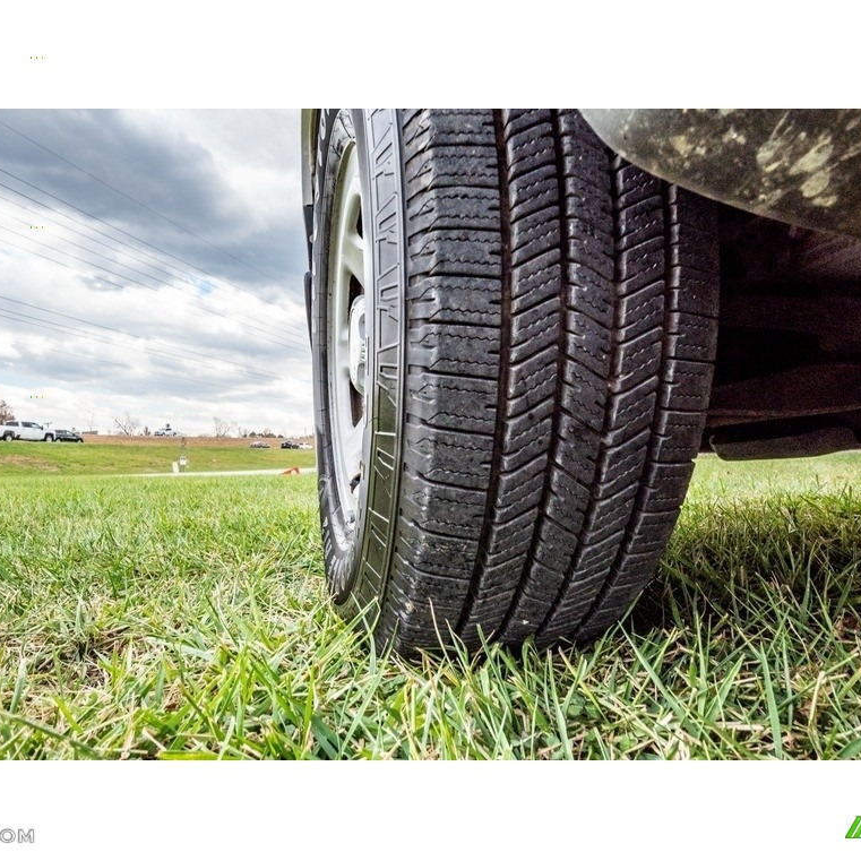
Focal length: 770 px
<question>depth from camera for the tire
1: 37.0 inches 2: 59.8 inches</question>
<answer>1</answer>
